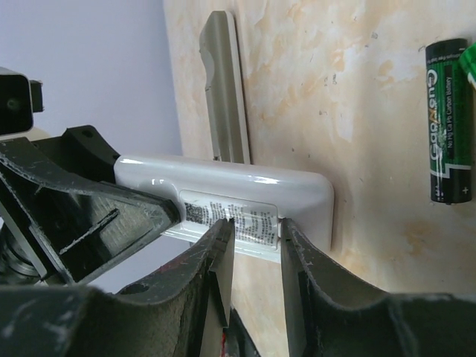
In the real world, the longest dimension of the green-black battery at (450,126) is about 0.042 m.
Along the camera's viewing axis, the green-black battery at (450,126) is 0.083 m out.
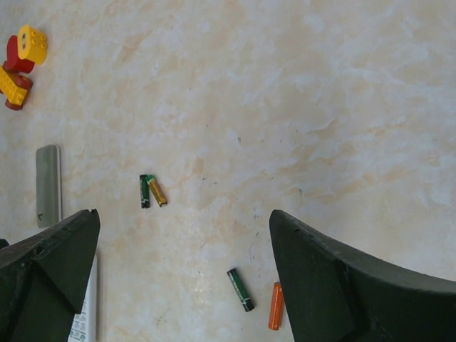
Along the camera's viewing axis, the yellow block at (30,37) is 0.529 m out.
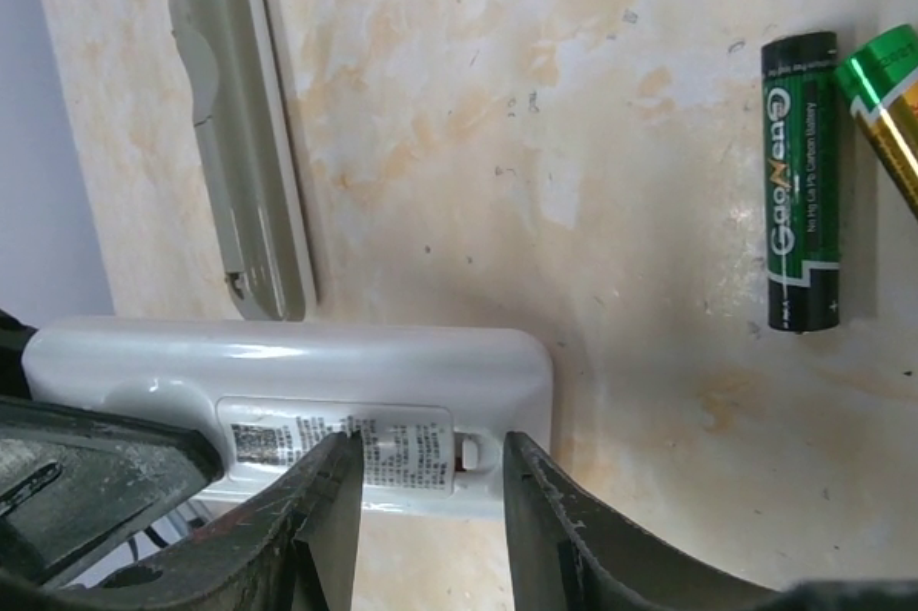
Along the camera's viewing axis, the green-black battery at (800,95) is 0.092 m out.
